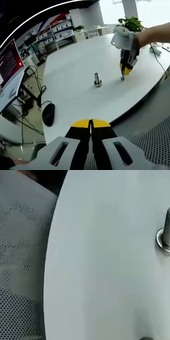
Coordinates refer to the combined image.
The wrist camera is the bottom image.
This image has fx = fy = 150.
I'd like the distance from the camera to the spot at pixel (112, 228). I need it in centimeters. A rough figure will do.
I'd estimate 21cm.
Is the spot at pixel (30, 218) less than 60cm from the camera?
Yes
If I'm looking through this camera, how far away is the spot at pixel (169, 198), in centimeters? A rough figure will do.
Depth: 20cm.
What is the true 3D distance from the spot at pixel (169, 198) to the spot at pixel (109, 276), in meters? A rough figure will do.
roughly 0.15m
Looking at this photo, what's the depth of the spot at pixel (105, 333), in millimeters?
151mm, roughly.
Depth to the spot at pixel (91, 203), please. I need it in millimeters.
Estimated at 244mm.
